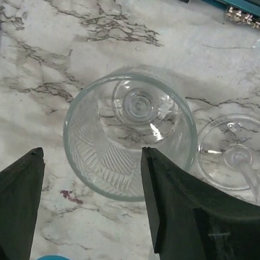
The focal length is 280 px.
the spot at pixel column 256, row 59 range from camera (centimeters): 23.1
the spot at pixel column 242, row 90 → the spot at pixel column 41, row 106 length (centimeters): 17.8
the spot at pixel column 41, row 106 compared to the spot at pixel column 217, row 204, nearer: spot at pixel column 217, row 204
